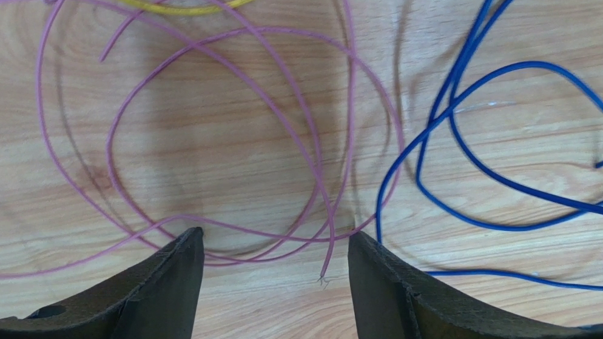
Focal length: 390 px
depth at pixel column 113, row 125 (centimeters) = 12.7
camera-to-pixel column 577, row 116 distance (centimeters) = 13.7
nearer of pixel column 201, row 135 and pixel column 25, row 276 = pixel column 201, row 135
